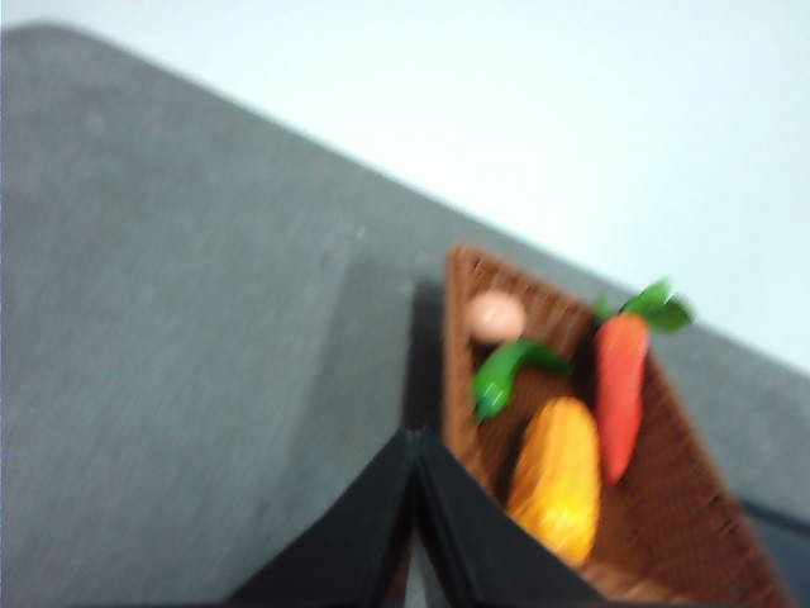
Would turning the camera left swing it toward or away from the red-orange carrot? Answer: away from
If the items were numbered upward starting from the bottom of the picture, which of the red-orange carrot or the corn gets the smaller number? Answer: the corn
If the goal is to get the corn nearer the photo's vertical midline, should I tap its right or left side? Answer: right
